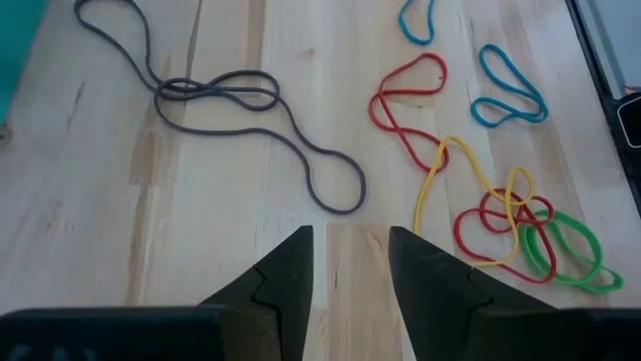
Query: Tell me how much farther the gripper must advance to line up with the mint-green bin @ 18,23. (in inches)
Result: 3.6 inches or so.
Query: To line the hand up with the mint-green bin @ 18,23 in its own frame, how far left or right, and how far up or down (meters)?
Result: The gripper should go 0.170 meters to the left and 0.076 meters up.
